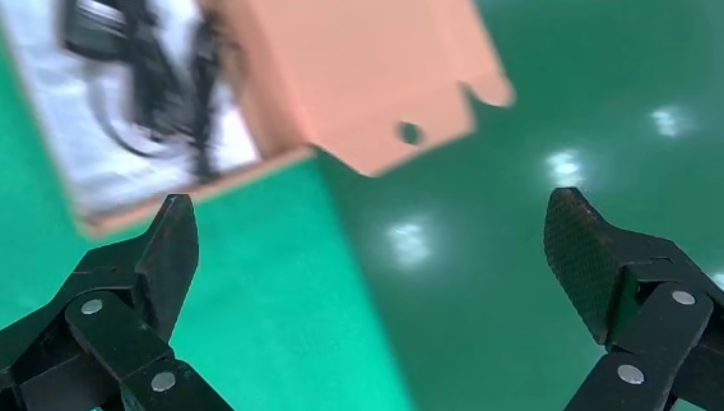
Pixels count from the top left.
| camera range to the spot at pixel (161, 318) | 11.7 centimeters |
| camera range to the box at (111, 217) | 40.2 centimeters |
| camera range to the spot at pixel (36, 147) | 38.9 centimeters |
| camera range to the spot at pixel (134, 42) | 42.9 centimeters |
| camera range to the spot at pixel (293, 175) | 49.9 centimeters |
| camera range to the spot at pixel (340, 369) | 48.9 centimeters |
